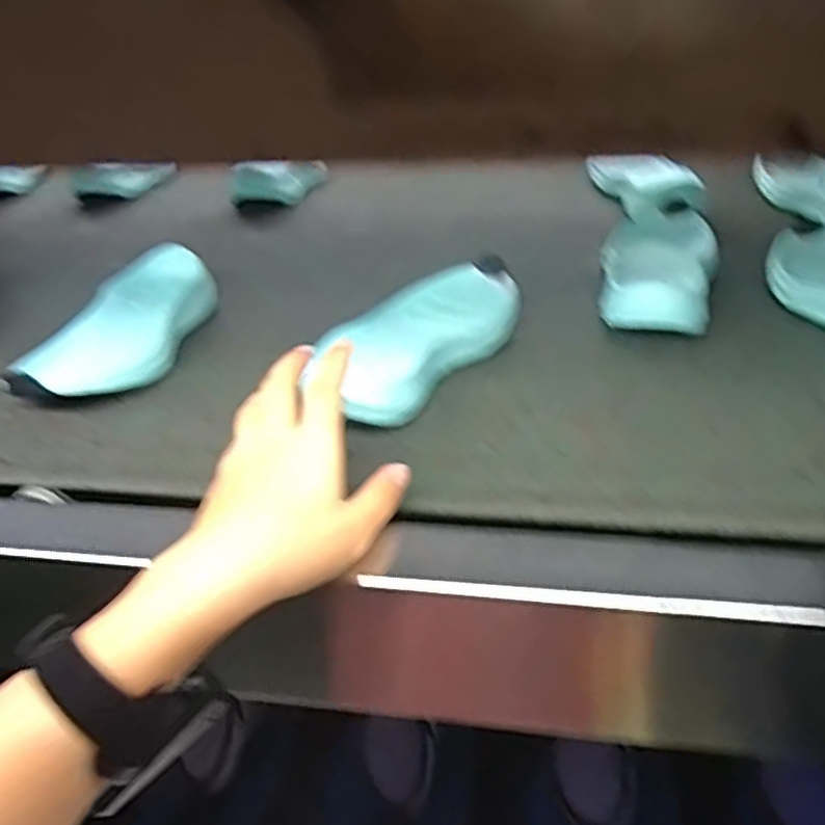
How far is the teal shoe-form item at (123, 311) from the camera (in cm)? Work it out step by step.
Edges: (18, 395), (186, 248)
True size ~ 16.7 cm
Apparent size = sqrt((186 - 18)**2 + (395 - 248)**2) = 223 px
Focal length ~ 760 px
Distance = focal length * true size / apparent size = 760 * 16.7 / 223 = 56.9 cm
